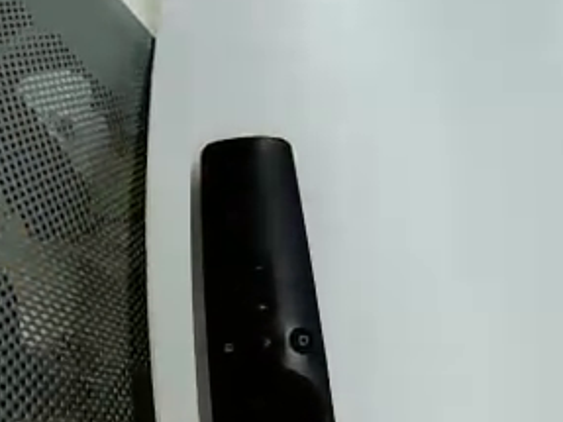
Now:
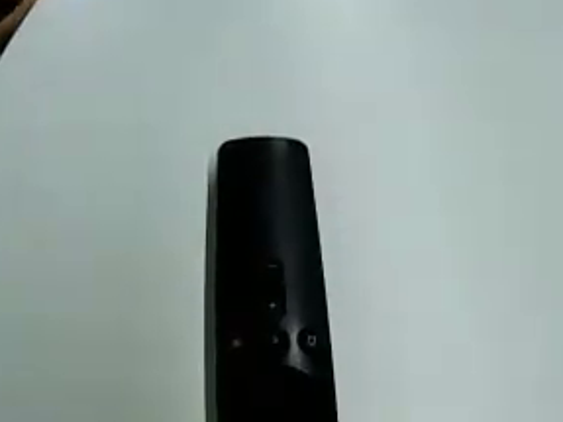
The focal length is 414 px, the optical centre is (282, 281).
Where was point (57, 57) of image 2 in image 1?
[243, 37]
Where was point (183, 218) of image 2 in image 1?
[500, 217]
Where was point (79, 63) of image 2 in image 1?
[282, 46]
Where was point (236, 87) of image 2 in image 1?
[476, 94]
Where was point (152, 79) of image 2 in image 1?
[390, 75]
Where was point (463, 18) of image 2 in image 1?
out of view
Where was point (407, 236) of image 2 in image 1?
out of view
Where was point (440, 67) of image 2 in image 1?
out of view
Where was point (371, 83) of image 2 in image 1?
out of view
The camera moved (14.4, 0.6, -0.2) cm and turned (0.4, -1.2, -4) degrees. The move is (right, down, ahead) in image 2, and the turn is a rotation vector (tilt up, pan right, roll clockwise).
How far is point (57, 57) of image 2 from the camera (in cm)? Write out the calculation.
In image 1: (243, 37)
Lens distortion: too large to triangulate
Depth by eye ≈ 21.9 cm
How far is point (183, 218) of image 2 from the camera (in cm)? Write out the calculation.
In image 1: (500, 217)
Lens distortion: too large to triangulate
Depth by eye ≈ 16.6 cm
